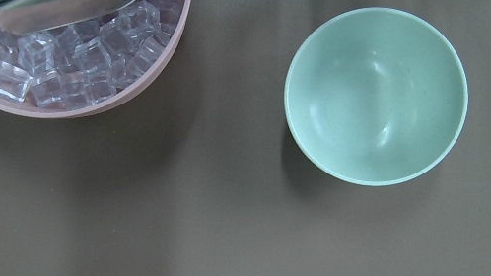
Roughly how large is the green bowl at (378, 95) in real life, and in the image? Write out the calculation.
True span: about 13.6 cm
Edges: (285, 97), (467, 97)
Span in pixels = 467 - 285 = 182 px
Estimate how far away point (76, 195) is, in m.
0.413
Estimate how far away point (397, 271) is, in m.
0.396
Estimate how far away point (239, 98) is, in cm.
40.8
